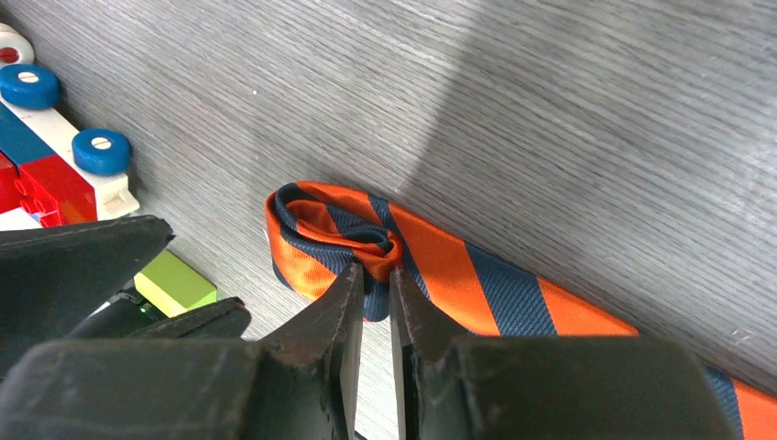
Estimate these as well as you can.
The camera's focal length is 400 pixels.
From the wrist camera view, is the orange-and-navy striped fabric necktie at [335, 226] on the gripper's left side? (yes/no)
Yes
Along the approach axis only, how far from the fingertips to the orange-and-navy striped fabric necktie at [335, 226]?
0.015 m
